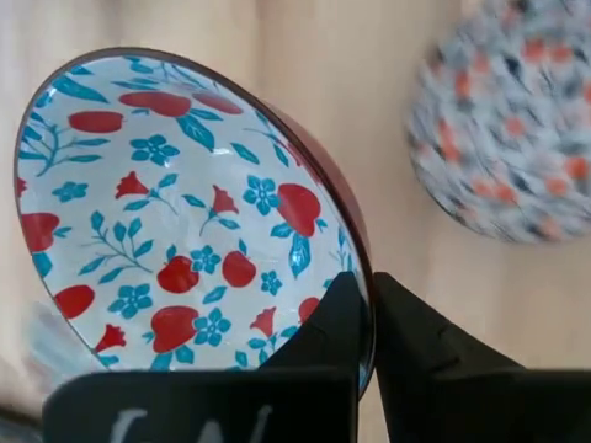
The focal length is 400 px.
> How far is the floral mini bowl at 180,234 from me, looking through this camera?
Its depth is about 160 millimeters.
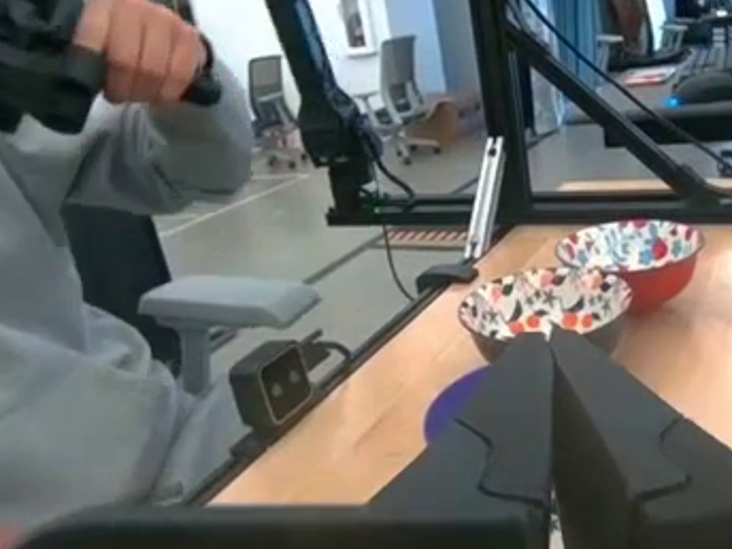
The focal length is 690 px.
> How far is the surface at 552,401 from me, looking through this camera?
Its depth is about 79 millimeters.
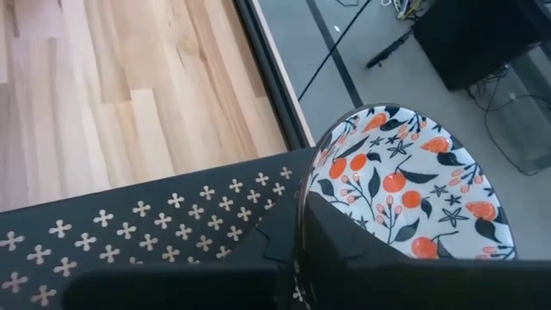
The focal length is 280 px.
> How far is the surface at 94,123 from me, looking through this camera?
Its depth is about 268 millimeters.
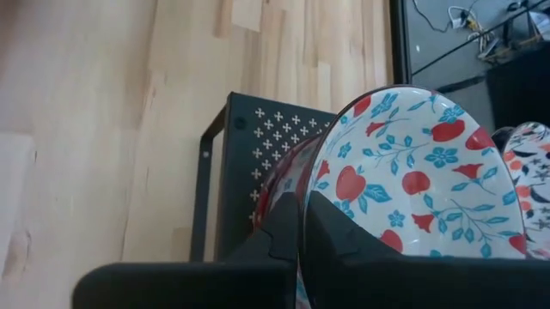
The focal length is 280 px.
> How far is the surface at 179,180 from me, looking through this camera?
Its depth is about 316 millimeters.
